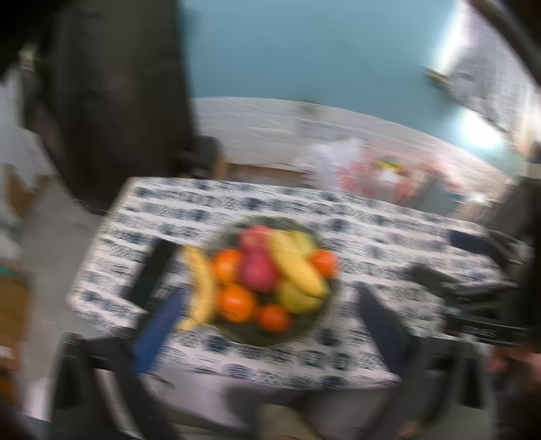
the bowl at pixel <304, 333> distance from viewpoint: 10.4 inches
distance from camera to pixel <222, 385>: 25.4 inches
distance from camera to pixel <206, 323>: 10.8 inches
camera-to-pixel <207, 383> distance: 25.3 inches
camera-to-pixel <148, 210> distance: 18.0 inches
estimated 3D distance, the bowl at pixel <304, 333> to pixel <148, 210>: 17.6 inches
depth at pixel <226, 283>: 12.8 inches
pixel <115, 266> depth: 14.1 inches
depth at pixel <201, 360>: 10.4 inches
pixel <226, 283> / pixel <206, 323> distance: 2.9 inches
